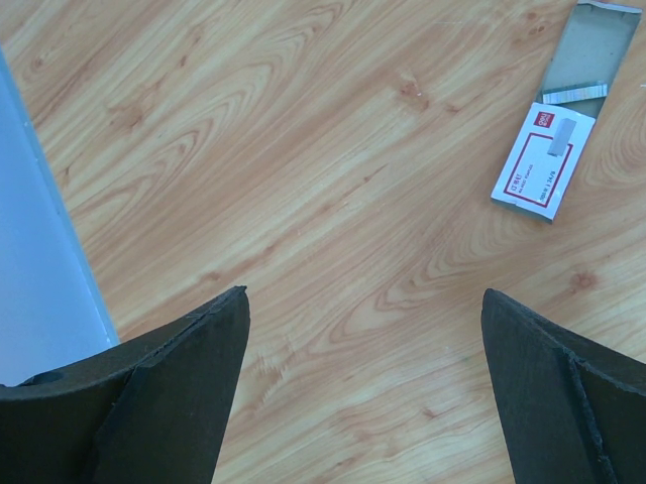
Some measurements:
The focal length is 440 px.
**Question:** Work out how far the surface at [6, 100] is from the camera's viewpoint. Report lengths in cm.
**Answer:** approximately 52.5 cm

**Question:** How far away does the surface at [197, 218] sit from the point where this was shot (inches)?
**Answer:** approximately 14.8 in

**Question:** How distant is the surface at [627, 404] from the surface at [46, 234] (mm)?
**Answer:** approximately 527 mm

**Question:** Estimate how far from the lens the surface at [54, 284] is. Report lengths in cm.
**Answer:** approximately 45.0 cm

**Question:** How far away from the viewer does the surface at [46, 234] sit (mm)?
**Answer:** approximately 474 mm

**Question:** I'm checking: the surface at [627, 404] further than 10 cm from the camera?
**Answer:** no

